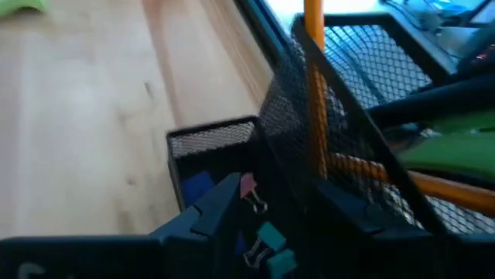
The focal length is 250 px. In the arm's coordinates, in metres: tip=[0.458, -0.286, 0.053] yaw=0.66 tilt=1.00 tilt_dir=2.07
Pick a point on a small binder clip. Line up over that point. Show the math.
Small binder clip: pixel (248, 183)
Spot straight below the gripper: (250, 219)
Offset right in the picture ≈ -0.002 m
Offset up in the picture ≈ 0.022 m
Picture right, in the arm's axes = (cos(yaw), sin(yaw)) = (cos(0.66), sin(0.66)) = (0.790, 0.613)
Picture up, in the arm's axes = (-sin(yaw), cos(yaw)) = (-0.613, 0.790)
Move = offset right × picture right + offset up × picture up = -0.002 × (0.790, 0.613) + 0.022 × (-0.613, 0.790) = (-0.015, 0.016) m
Goal = tip + move = (0.458, -0.286) + (-0.015, 0.016) = (0.443, -0.270) m
Distance to move = √((-0.015)² + 0.016²) = 0.022 m
Already lined up (within 0.02 m)? 0.022 ≥ 0.02, so no
